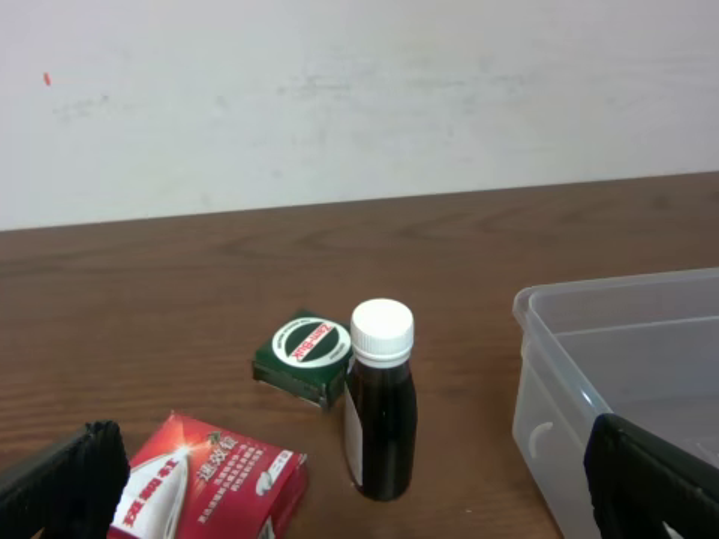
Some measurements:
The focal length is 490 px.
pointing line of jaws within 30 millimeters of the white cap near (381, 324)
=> no
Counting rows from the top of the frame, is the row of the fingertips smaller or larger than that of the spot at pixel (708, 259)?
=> larger
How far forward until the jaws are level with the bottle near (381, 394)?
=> 114 millimeters
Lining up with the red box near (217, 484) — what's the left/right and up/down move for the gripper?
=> left 62 millimeters and down 129 millimeters
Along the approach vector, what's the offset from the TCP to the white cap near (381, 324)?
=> 121 millimeters
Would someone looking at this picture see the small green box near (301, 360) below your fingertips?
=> no
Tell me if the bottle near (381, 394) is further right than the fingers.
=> yes
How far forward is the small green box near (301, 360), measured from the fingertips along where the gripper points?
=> 203 millimeters
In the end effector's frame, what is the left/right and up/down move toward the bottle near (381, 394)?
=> right 19 millimeters and down 85 millimeters
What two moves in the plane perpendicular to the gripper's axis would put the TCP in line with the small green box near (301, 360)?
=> left 29 millimeters and down 130 millimeters
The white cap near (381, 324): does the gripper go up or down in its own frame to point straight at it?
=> down
